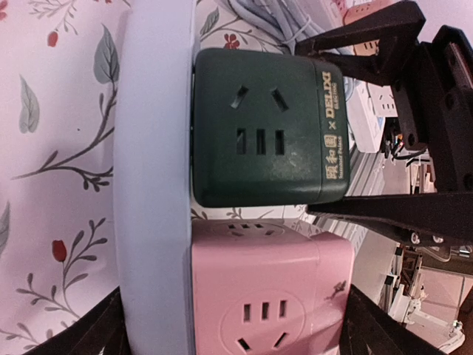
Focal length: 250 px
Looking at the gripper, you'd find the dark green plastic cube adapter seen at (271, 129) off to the right in this shot.
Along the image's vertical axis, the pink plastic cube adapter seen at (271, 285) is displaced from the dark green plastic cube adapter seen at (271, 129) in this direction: down.
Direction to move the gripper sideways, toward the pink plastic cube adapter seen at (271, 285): right.
